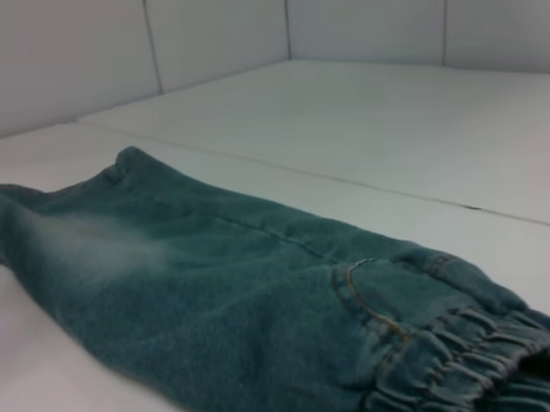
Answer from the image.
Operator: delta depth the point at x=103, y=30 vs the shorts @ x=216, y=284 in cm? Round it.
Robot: ~55cm
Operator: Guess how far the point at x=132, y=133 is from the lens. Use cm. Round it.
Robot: ~79cm
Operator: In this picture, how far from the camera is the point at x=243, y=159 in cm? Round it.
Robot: ~64cm
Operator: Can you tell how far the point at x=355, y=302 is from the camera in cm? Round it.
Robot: ~25cm
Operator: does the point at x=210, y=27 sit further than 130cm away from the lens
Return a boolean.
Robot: false
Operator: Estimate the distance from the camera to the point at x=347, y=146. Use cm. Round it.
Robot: ~65cm
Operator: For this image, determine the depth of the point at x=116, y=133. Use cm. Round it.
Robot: ~80cm
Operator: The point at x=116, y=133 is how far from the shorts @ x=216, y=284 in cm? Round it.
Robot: ~53cm
